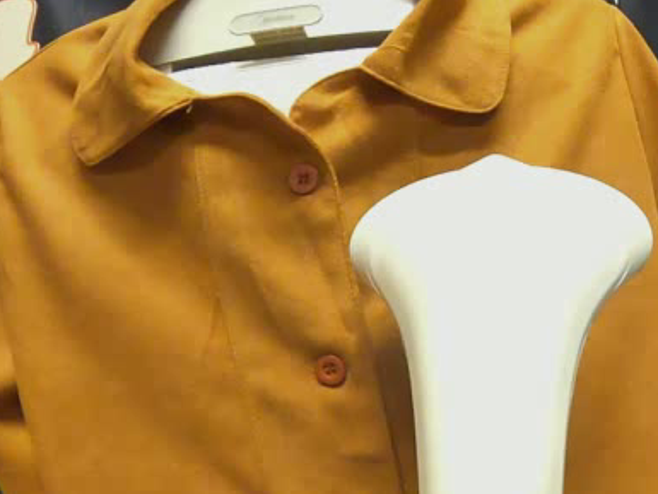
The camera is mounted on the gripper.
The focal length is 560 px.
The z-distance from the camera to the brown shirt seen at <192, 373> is 26.3 cm.
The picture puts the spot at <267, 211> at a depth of 26.4 cm.
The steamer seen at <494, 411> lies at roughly 11.2 cm from the camera.
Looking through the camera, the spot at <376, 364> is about 25.1 cm away.
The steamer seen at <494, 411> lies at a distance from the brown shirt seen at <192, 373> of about 18.5 cm.
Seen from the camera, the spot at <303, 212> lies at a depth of 26.2 cm.
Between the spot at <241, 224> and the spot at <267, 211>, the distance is 1.4 cm.
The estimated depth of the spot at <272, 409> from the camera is 25.6 cm.
